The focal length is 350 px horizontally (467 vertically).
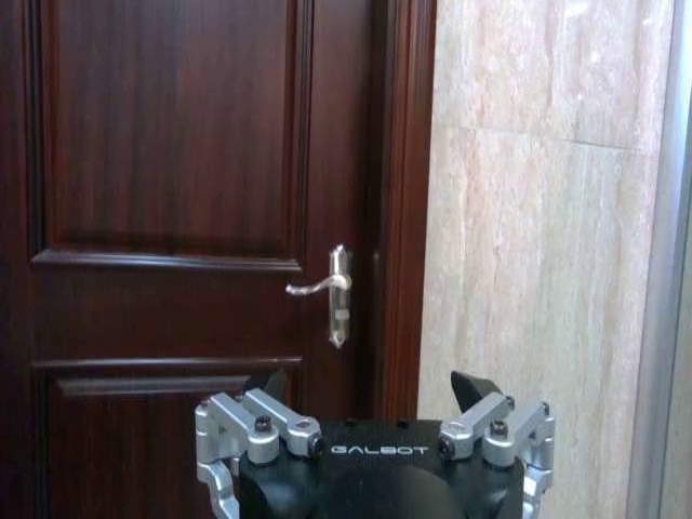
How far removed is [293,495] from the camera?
0.110 meters

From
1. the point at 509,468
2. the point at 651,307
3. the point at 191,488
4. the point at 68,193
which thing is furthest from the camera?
the point at 651,307

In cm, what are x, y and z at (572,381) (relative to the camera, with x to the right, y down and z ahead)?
(41.3, 16.7, 65.7)

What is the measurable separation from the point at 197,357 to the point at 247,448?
1.775 feet

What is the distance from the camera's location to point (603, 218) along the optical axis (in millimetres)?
654

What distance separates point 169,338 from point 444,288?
1.553 feet

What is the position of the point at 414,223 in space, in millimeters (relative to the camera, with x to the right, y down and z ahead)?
(98, -47, 557)

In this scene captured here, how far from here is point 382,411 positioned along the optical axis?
57.8cm

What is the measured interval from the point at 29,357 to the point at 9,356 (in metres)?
0.027

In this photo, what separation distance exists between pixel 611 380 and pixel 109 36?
99.7cm

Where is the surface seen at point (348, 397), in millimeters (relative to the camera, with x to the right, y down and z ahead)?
(-7, 191, 664)

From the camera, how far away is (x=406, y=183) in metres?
0.553

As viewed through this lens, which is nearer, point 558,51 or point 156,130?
point 156,130

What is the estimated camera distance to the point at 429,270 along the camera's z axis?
1.928ft

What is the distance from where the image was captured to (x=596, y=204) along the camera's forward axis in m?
0.649

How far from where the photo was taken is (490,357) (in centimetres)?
61.9

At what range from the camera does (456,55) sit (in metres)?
0.583

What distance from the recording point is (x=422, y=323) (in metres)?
0.565

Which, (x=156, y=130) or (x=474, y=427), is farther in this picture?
(x=156, y=130)

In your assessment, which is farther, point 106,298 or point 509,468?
point 106,298

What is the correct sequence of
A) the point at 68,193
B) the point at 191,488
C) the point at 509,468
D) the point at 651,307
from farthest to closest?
the point at 651,307
the point at 191,488
the point at 68,193
the point at 509,468

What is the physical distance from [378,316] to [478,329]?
0.179 metres

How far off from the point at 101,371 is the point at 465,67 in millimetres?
714
